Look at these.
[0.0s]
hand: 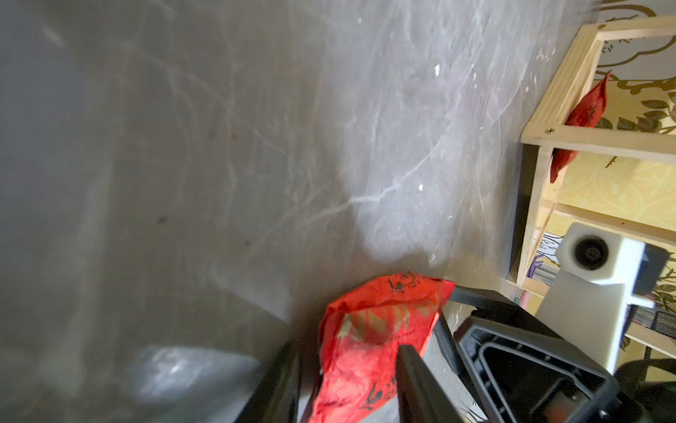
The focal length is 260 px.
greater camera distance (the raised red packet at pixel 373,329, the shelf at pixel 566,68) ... shelf
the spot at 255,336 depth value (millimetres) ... 85
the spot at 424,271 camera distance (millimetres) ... 170
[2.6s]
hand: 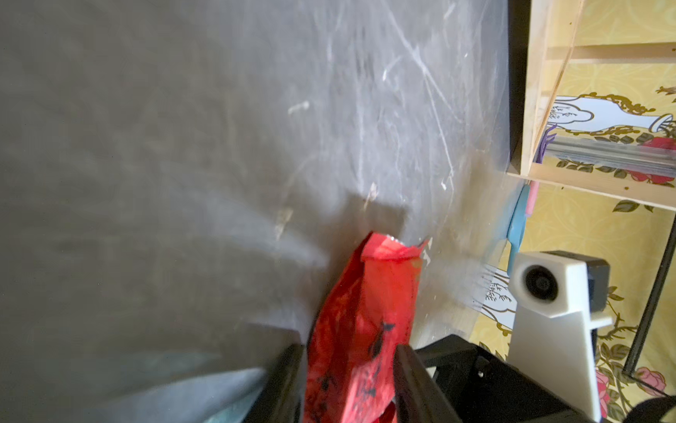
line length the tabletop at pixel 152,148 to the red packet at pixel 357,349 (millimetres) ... 81
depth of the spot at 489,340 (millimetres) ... 685
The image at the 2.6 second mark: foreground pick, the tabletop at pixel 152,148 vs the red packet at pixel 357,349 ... tabletop
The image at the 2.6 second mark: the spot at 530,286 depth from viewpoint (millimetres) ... 168
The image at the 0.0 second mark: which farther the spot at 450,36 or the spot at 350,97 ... spot at 450,36
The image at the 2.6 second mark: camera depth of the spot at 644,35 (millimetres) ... 414
